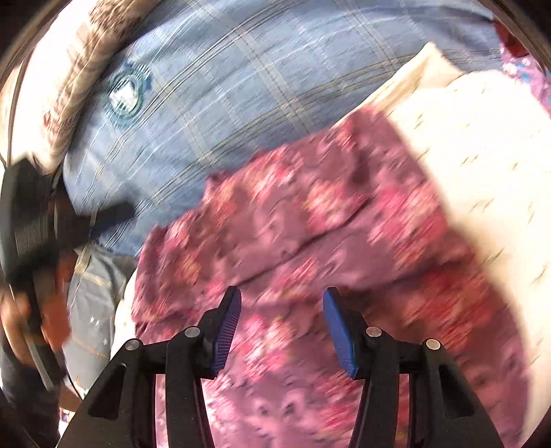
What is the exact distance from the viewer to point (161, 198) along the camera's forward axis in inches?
16.10

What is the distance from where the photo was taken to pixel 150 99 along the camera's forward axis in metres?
0.291

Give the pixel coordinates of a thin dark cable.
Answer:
(76, 392)

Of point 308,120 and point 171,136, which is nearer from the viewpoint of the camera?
point 308,120

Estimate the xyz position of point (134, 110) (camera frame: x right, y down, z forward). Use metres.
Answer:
(-0.299, -0.257, 0.306)

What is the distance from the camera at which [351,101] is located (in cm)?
24.1

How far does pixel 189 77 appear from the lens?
0.866ft

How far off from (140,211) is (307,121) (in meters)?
0.433

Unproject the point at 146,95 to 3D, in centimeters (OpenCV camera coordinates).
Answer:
(-25.7, -27.2, 28.6)

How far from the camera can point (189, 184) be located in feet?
1.233

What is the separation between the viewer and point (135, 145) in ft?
1.148

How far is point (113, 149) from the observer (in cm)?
36.1

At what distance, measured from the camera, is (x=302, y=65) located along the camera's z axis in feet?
0.759

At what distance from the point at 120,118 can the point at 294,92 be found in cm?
38.2

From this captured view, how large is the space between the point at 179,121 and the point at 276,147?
0.189m

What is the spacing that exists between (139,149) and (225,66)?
25.0cm

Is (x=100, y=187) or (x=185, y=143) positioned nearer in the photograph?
(x=185, y=143)

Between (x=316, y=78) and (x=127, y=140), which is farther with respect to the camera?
(x=127, y=140)
